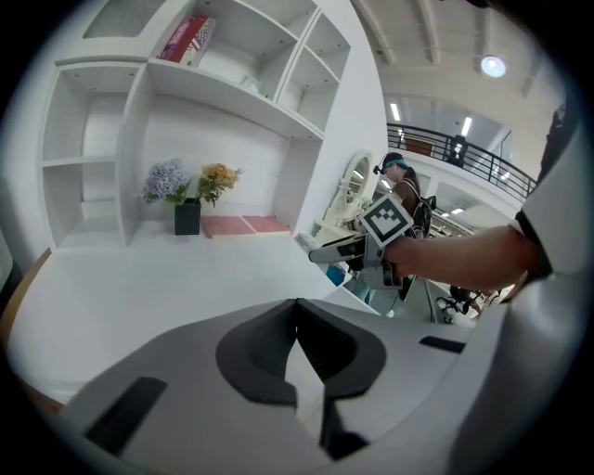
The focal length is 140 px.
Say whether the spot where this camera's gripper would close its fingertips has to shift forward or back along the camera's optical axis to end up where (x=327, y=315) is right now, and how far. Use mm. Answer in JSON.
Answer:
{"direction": "back", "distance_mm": 31}

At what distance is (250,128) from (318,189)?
0.706 meters

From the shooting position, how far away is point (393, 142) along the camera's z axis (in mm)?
3451

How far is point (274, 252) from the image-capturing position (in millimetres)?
539

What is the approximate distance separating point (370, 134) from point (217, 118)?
1.647m

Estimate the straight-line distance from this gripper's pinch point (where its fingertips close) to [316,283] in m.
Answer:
0.357

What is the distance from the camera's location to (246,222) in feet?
2.289

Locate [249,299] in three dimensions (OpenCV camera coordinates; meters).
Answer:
(-0.110, 0.153, 0.304)

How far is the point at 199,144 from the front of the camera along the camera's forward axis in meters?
0.454

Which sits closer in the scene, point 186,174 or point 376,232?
point 376,232

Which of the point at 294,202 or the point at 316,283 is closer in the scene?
the point at 316,283

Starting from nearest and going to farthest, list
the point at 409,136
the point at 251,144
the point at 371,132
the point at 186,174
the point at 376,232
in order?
the point at 376,232 < the point at 186,174 < the point at 251,144 < the point at 371,132 < the point at 409,136

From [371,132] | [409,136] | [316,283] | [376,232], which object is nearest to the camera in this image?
[376,232]

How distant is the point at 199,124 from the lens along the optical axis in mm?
412

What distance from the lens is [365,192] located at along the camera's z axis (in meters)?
1.712

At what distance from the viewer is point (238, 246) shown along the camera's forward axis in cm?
49.5

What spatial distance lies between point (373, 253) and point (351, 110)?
1377 mm

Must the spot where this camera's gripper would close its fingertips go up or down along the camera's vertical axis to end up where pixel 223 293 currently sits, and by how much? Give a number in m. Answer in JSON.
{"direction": "down", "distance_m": 0.085}

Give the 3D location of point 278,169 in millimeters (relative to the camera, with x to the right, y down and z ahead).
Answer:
(-101, -389, 780)

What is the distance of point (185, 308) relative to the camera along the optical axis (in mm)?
218

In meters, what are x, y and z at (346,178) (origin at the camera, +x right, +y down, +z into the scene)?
(0.502, -0.557, 1.282)

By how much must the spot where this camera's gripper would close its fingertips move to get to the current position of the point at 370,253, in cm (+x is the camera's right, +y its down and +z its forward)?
(11.5, -2.2, 10.2)

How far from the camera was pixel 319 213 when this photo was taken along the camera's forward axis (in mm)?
1291

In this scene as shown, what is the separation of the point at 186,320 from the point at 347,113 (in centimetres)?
153.4

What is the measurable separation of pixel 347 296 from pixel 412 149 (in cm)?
510.0

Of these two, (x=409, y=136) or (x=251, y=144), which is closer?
(x=251, y=144)

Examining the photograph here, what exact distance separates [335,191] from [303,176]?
726 mm
